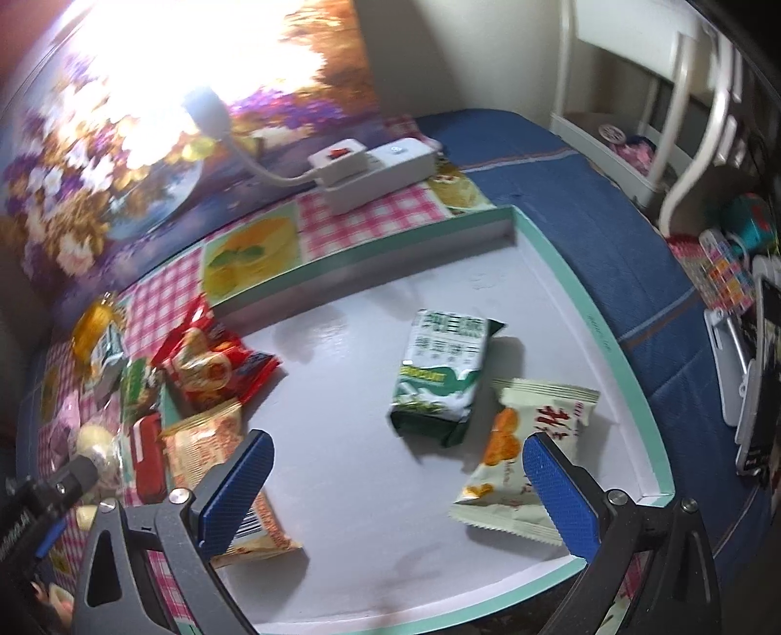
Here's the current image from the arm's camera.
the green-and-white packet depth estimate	15.3 centimeters
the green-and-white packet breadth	4.2 centimeters
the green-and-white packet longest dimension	7.1 centimeters
